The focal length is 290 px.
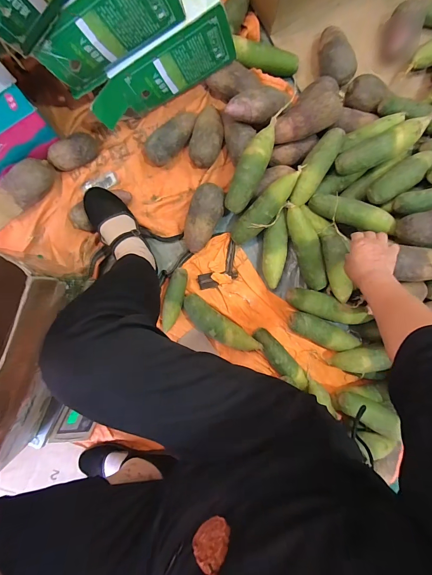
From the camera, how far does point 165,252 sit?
714 millimetres

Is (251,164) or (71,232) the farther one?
(71,232)

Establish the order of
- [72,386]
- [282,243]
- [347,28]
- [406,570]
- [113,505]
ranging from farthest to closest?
[347,28], [282,243], [113,505], [72,386], [406,570]

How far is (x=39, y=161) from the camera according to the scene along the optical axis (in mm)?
629

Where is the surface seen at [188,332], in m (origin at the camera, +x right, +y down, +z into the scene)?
(-0.069, 0.111, 0.708)

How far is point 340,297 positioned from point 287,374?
0.725 feet

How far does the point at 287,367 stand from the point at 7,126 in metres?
0.78

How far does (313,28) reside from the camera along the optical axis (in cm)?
74.3

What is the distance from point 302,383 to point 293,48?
86.0 centimetres

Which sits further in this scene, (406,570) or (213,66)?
(213,66)

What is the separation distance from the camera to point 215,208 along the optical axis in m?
0.65

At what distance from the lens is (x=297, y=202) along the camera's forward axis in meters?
0.67

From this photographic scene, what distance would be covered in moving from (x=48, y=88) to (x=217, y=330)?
0.71 m

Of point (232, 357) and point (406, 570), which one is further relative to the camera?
point (232, 357)

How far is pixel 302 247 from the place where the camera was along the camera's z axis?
2.204 feet

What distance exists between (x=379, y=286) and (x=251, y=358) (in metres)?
0.38

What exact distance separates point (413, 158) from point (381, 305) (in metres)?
0.44

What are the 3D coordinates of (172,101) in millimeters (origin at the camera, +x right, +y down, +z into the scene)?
(-109, -463, 711)

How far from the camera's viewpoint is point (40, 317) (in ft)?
1.26

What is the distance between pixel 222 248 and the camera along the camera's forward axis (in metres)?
0.72

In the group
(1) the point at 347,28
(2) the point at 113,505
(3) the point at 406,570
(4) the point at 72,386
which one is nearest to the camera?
(3) the point at 406,570

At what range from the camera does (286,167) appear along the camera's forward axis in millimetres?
683

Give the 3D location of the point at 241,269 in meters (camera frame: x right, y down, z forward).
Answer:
(0.065, -0.046, 0.722)
